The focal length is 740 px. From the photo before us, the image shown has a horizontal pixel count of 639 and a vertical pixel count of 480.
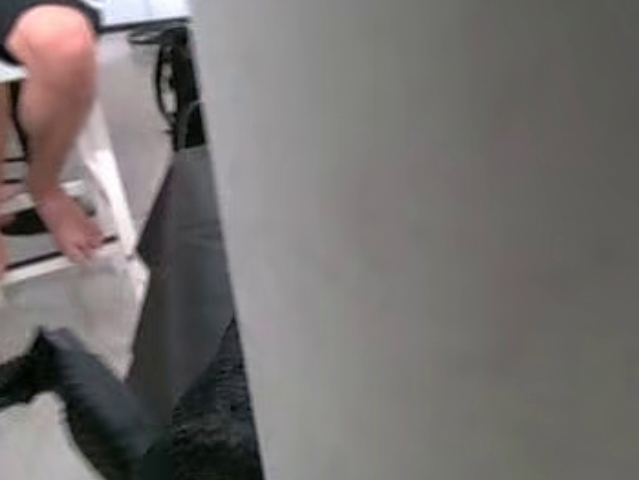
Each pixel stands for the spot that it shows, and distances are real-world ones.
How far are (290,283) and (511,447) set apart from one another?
20 millimetres

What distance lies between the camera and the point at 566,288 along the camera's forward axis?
45 mm

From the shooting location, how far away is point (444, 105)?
0.04 m

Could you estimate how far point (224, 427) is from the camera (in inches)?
2.71

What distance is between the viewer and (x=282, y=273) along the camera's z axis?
5.5 centimetres

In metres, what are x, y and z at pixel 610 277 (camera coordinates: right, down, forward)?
(0.018, 0.002, 0.044)

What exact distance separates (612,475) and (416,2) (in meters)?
0.04

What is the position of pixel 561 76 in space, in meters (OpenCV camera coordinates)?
(0.013, -0.009, 0.040)

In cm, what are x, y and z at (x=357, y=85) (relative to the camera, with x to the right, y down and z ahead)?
(0.2, -0.9, 4.4)

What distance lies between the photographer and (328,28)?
0.04 metres

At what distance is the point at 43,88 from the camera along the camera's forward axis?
1.15 m

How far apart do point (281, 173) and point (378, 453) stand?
0.074 ft

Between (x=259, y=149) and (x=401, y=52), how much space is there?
1.4 cm

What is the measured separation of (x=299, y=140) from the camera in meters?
0.05

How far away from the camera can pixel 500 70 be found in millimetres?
41

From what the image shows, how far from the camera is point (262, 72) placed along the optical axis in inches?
1.91
